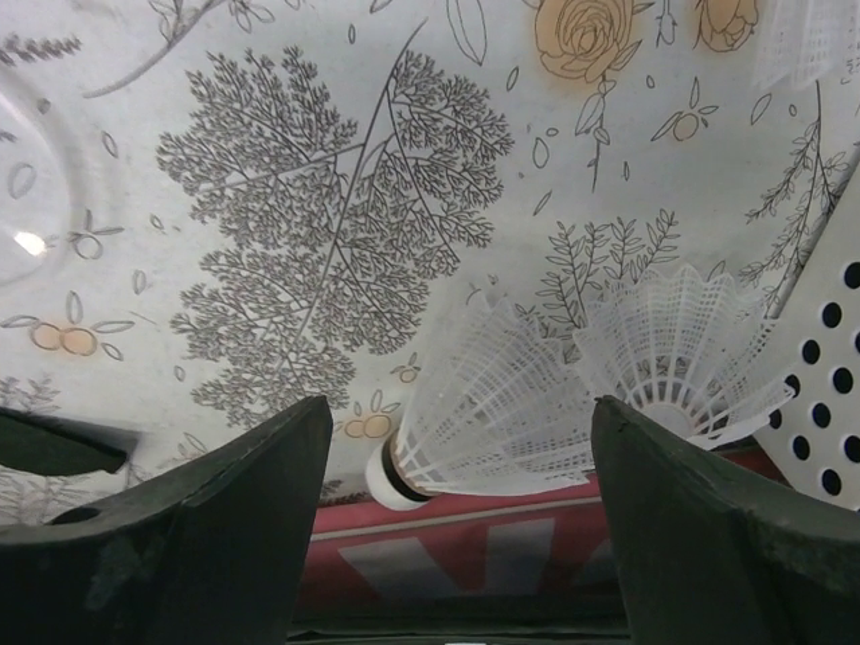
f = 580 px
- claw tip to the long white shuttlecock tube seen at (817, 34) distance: 0.118 m.
